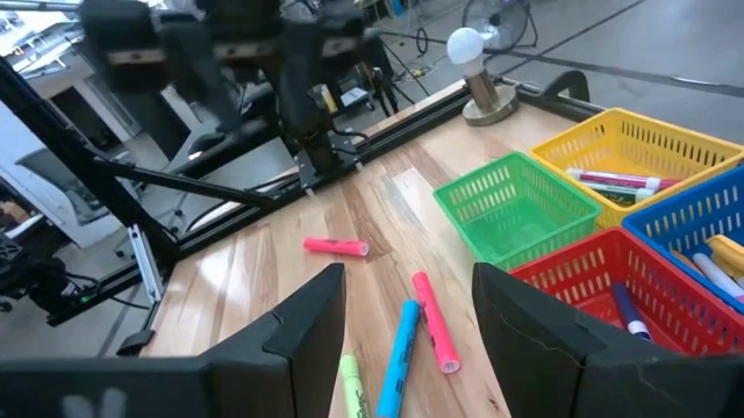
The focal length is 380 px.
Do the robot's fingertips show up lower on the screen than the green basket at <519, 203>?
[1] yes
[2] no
1
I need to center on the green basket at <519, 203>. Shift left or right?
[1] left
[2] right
2
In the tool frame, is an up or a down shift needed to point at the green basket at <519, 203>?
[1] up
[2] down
2
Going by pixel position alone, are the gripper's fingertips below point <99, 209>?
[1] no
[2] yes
2
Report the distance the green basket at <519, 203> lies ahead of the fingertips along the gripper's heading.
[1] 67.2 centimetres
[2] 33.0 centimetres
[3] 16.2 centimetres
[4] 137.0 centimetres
2
